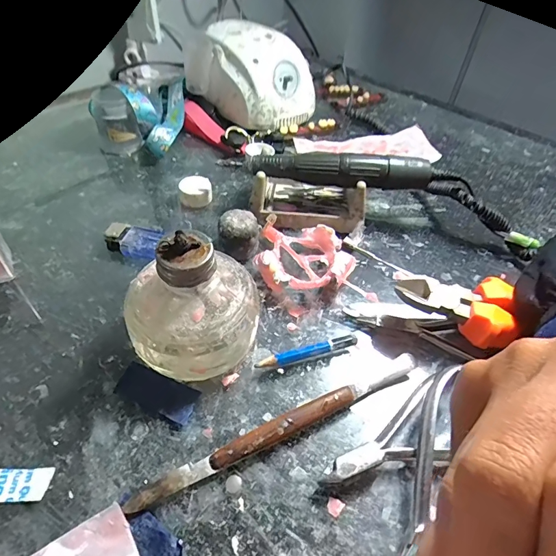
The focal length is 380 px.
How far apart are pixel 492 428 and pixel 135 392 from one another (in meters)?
0.186

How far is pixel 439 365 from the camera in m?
0.243

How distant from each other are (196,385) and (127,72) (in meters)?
0.469

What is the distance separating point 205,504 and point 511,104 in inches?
25.84

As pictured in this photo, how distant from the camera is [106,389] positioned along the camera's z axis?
21.7cm

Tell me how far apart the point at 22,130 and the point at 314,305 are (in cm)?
36.8

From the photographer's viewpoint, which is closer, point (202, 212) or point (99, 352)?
point (99, 352)

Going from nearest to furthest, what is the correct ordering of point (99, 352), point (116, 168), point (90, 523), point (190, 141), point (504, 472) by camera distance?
point (504, 472) → point (90, 523) → point (99, 352) → point (116, 168) → point (190, 141)

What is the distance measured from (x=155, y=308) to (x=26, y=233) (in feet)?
0.573

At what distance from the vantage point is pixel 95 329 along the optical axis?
0.804 ft

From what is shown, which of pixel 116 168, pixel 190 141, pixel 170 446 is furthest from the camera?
pixel 190 141

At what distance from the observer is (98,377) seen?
222 mm

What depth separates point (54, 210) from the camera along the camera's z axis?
0.324 metres

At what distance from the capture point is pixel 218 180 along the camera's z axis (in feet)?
1.212

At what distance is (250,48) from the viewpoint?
407 mm

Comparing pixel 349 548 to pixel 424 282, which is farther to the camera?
pixel 424 282

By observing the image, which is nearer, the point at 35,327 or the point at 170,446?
the point at 170,446

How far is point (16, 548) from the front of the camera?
0.167 meters

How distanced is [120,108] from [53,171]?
0.287 feet

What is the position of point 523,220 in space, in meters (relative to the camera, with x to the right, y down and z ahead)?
(0.231, -0.054, 0.360)

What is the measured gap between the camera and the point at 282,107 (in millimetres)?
424

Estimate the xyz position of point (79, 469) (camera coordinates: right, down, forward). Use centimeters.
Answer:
(-9.8, 9.5, 18.9)

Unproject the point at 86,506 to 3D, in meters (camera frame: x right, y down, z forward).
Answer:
(-0.089, 0.107, 0.178)
